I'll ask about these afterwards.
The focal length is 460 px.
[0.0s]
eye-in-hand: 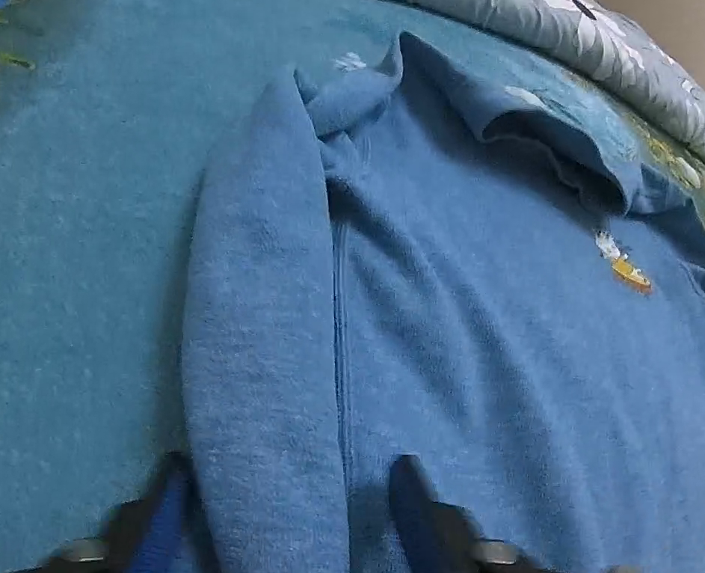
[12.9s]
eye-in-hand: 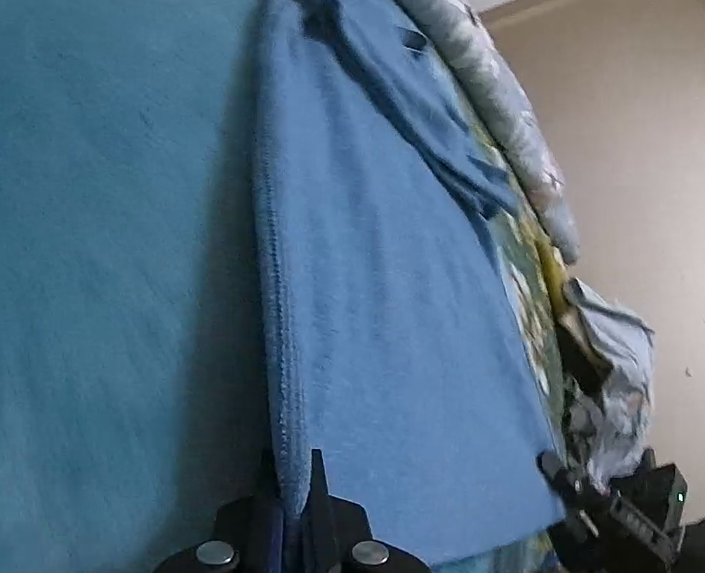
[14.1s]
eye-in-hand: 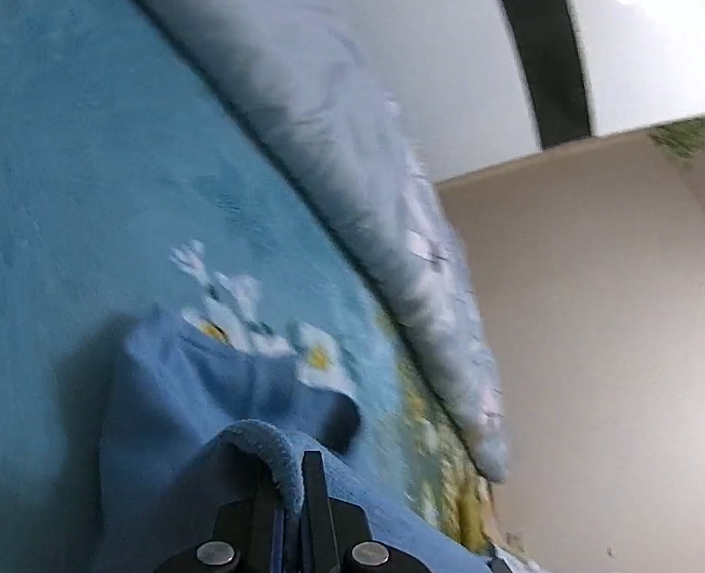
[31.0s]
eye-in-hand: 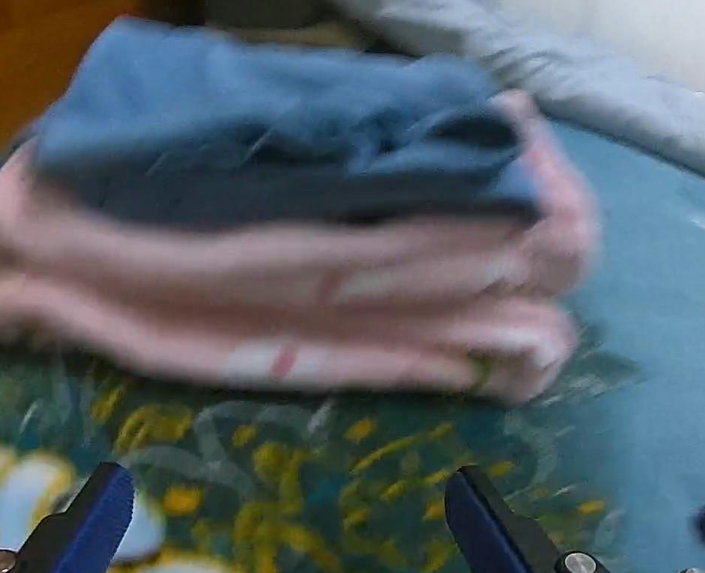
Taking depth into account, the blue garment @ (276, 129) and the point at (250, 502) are 11.7 cm apart.
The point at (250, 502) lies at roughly 13.0 cm from the camera.
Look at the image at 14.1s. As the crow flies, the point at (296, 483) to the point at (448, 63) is 175.4 cm.
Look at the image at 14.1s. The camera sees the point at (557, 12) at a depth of 135.7 cm.
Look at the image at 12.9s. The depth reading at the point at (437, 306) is 25.6 cm.
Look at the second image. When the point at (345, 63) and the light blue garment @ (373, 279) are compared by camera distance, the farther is the point at (345, 63).
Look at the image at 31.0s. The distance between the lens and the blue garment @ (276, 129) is 13.4 cm.
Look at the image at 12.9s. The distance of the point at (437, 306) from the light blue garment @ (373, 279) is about 6.4 cm.
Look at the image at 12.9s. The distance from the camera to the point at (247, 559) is 7.1 cm.
